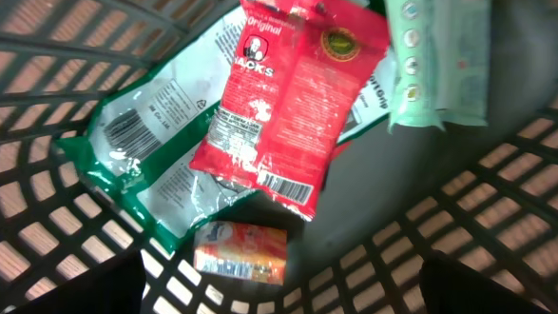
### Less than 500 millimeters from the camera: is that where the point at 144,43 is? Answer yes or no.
yes

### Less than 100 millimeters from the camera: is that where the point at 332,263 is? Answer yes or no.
no

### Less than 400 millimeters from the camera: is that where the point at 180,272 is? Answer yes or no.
yes

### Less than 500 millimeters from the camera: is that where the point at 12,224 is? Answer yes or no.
yes

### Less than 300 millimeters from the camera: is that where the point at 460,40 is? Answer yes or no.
yes

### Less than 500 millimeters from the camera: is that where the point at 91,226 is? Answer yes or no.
yes

